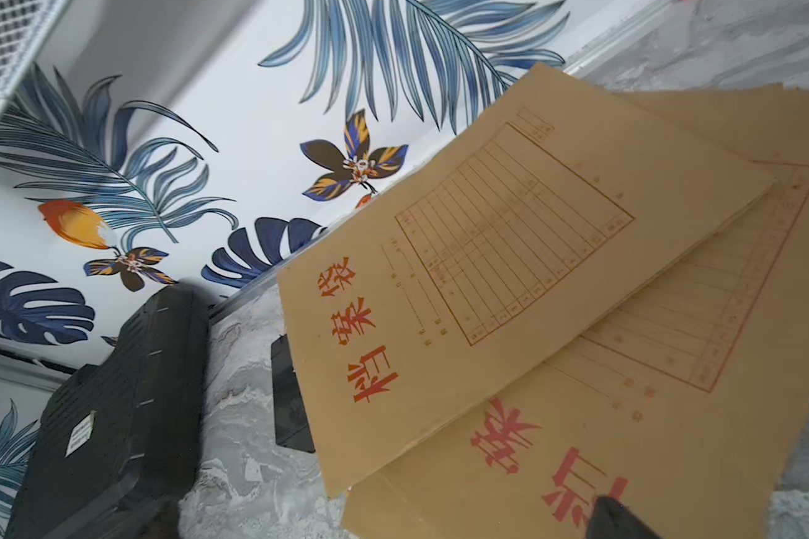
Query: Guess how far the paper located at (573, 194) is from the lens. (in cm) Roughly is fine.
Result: 33 cm.
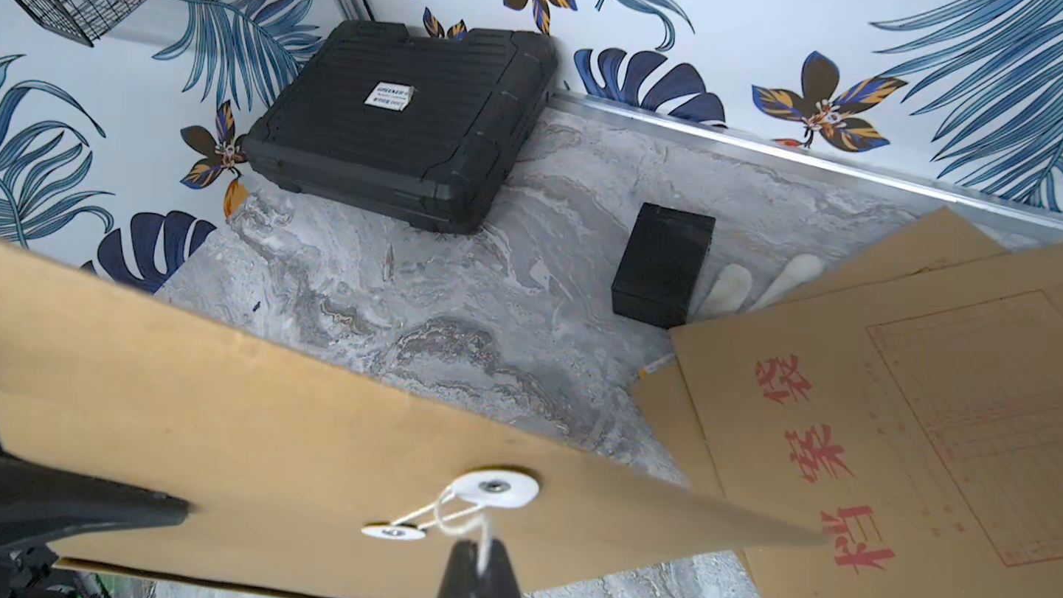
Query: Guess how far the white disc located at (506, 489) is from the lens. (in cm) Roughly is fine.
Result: 15 cm.
